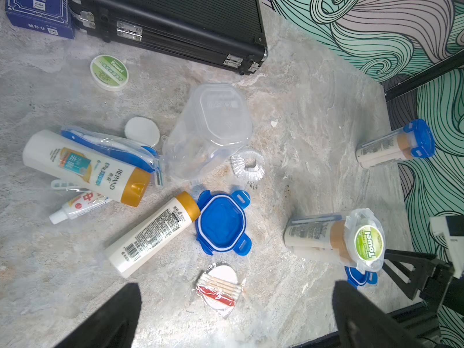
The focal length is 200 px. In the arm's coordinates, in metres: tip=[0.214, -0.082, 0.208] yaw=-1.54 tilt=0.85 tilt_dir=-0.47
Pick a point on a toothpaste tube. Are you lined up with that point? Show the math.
Toothpaste tube: pixel (90, 199)
Spot straight below the gripper: (164, 251)
Error right in the picture ≈ -0.091 m
Error up in the picture ≈ 0.059 m
Picture right, in the arm's axes = (cos(yaw), sin(yaw)) = (cos(-1.54), sin(-1.54)) = (0.031, -1.000)
Picture up, in the arm's axes = (-sin(yaw), cos(yaw)) = (1.000, 0.031)
Move = error right × picture right + error up × picture up = -0.091 × (0.031, -1.000) + 0.059 × (1.000, 0.031) = (0.056, 0.093) m
Goal = tip + move = (0.214, -0.082) + (0.056, 0.093) = (0.270, 0.011) m
Length of the move = √(0.056² + 0.093²) = 0.109 m
Lined up (within 0.02 m)? 0.109 ≥ 0.02, so no
